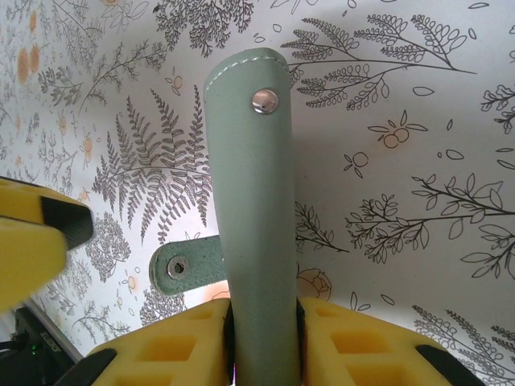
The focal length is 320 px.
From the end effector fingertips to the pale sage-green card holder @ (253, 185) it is 0.046 m.
